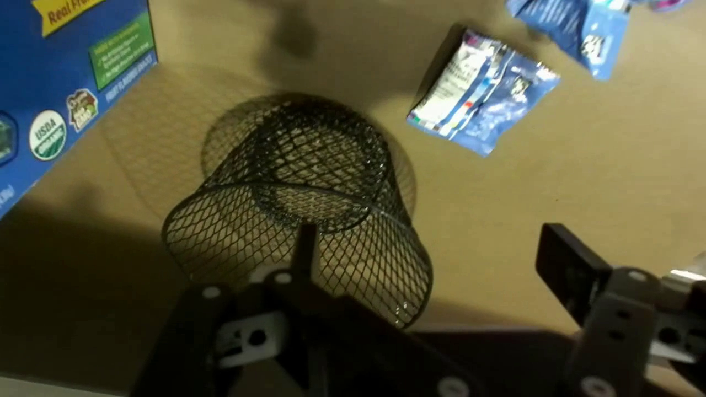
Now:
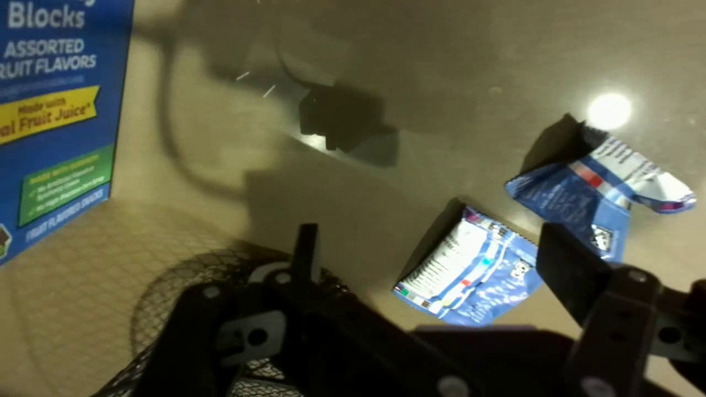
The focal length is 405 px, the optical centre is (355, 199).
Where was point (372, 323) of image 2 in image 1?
on the gripper
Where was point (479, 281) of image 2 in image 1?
[480, 101]
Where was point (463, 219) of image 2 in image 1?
[463, 44]
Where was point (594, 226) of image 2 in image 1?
[584, 35]
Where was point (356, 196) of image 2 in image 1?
[363, 34]
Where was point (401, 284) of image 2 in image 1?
[413, 112]
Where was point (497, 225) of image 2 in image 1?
[497, 45]
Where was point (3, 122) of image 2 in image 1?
[61, 4]
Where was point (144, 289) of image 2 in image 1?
[205, 137]
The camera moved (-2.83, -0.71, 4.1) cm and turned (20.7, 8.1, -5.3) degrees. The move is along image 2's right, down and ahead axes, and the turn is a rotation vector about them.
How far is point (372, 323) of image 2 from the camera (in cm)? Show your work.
In image 1: it moves with the camera, so can't triangulate
Depth ≈ 8.9 cm
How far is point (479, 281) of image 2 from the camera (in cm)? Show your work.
In image 1: (480, 101)
Lens distortion: small
Without the rotation = (480, 101) rotated by (-20.7, -8.1, 5.3) degrees = (419, 259)
Shift in x = 419 - 479 = -60 px
Pixels from centre = 419 - 355 = 64 px
Depth = (focal length × move right - pixels from centre × move ahead) / shift = (405 × (-2.83) - 64 × 4.1) / (-60) = (-1146.15 - 262.4) / (-60) = -1408.55 / (-60) = 23.5 cm
